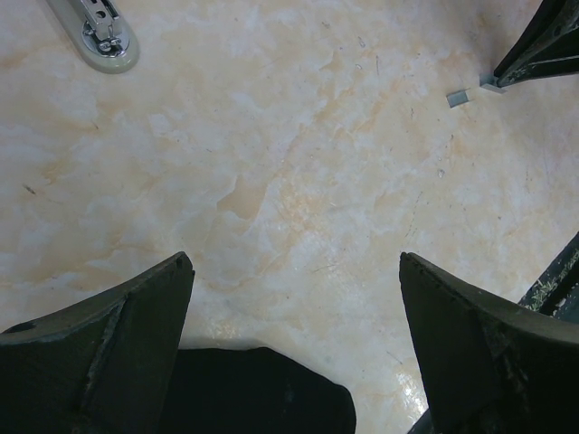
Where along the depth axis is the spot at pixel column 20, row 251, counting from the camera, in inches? ~8 in
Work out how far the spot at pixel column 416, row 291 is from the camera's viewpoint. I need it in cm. ~13 cm
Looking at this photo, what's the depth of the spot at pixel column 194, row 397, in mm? ~223 mm
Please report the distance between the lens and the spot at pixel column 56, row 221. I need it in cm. ~22 cm
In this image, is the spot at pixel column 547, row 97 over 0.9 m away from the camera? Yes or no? No
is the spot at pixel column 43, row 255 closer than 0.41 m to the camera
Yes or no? Yes
